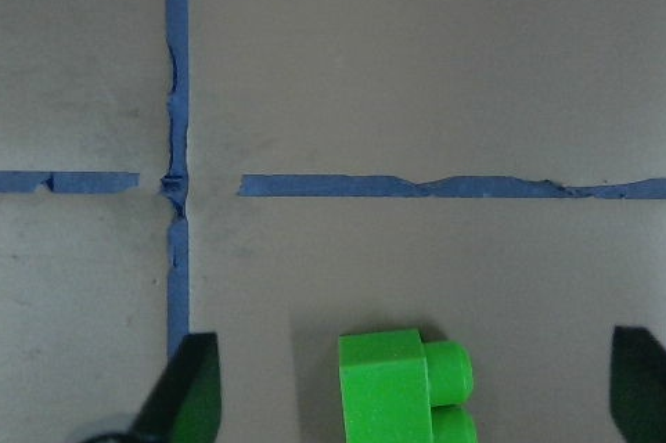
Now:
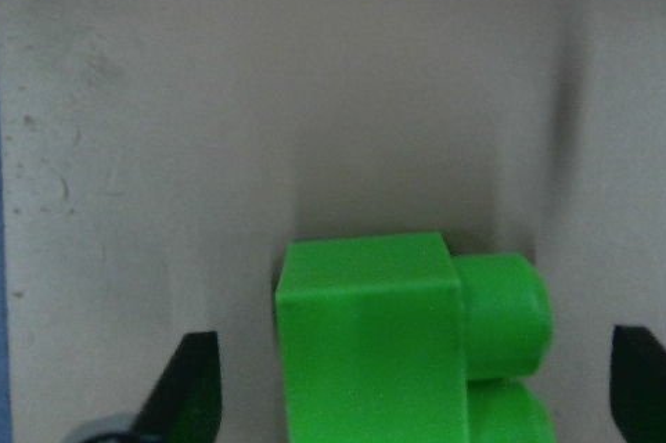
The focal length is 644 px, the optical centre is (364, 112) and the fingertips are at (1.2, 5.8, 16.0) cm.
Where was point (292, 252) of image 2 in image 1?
[341, 342]
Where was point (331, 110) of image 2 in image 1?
[360, 267]
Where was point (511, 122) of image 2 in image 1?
[452, 271]
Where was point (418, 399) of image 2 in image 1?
[407, 417]
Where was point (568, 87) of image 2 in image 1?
[479, 253]
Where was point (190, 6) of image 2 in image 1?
[287, 218]
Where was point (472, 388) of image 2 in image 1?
[434, 410]
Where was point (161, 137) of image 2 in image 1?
[272, 284]
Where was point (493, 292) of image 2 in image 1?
[443, 361]
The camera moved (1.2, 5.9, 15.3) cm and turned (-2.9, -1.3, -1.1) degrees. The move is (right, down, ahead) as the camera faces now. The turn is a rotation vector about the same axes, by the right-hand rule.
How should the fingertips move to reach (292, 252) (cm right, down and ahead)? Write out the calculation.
In image 1: (341, 342)
Lens distortion: small
Corrected for the turn = (341, 342) rotated by (2.9, 1.3, 1.1) degrees = (352, 305)
Parallax in x = 352 - 292 = 60 px
Pixels from centre = 352 - 364 = -12 px
Depth = (focal length · move right - pixels from centre · move ahead) / parallax = (644 · 1.2 - (-12) · 15.3) / 60 = (772.8 - (-183.6)) / 60 = 956.4 / 60 = 15.9 cm
Right of the camera = (x - centre x) · depth / focal length = (292 - 364) · 15.9 / 644 = -1.8 cm
Down from the camera = (y - centre y) · depth / focal length = (252 - 112) · 15.9 / 644 = 3.5 cm
From the fingertips = (right, down, depth) - fingertips = (-1.8, 3.5, 15.9) - (1.2, 5.8, 16.0) = (-3.0, -2.3, -0.1) cm
Between the fingers? no
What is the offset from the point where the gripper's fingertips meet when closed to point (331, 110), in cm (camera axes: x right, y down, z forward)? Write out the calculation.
In image 1: (360, 267)
Lens distortion: small
Corrected for the turn = (360, 267) rotated by (2.9, 1.3, 1.1) degrees = (372, 233)
Parallax in y = 233 - 110 = 123 px
Pixels from centre = 233 - 112 = 121 px
Depth = (focal length · move down - pixels from centre · move ahead) / parallax = (644 · 5.9 - 121 · 15.3) / 123 = (3799.6 - 1851.3) / 123 = 1948.3 / 123 = 15.8 cm
Right of the camera = (x - centre x) · depth / focal length = (331 - 364) · 15.8 / 644 = -0.8 cm
Down from the camera = (y - centre y) · depth / focal length = (110 - 112) · 15.8 / 644 = 0.0 cm
From the fingertips = (right, down, depth) - fingertips = (-0.8, 0.0, 15.8) - (1.2, 5.8, 16.0) = (-2.0, -5.8, -0.2) cm
Between the fingers? no
